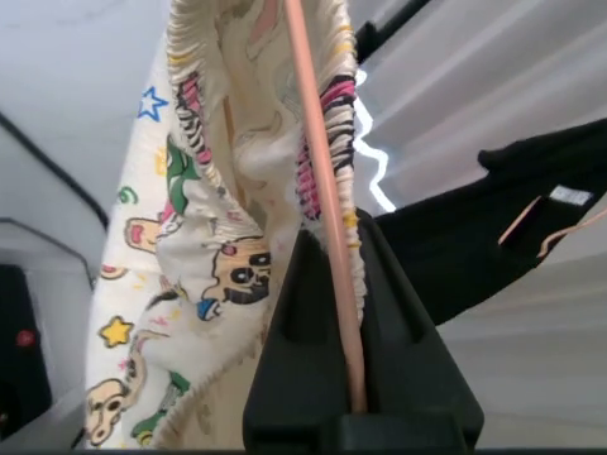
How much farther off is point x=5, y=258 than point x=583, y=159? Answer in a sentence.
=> That's about 0.276 m.
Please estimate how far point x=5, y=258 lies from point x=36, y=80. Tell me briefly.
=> ~0.569 m
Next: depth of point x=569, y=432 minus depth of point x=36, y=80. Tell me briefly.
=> Estimated -0.169 m.
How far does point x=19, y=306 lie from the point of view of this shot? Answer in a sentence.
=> Its depth is about 0.713 m.
